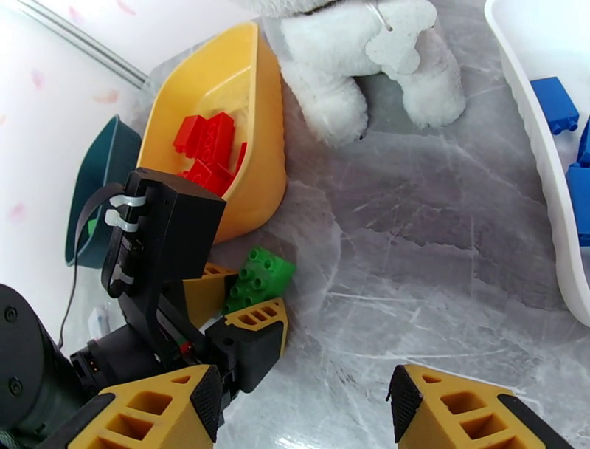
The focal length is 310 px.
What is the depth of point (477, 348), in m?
0.15
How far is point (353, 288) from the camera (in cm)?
20.6
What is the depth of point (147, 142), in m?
0.31
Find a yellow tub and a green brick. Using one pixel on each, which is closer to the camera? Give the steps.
Yellow tub: pixel (232, 75), depth ≈ 35.2 cm
Green brick: pixel (265, 276), depth ≈ 22.2 cm
Compare the depths: 22.2 < 35.2
Closer to the camera: green brick
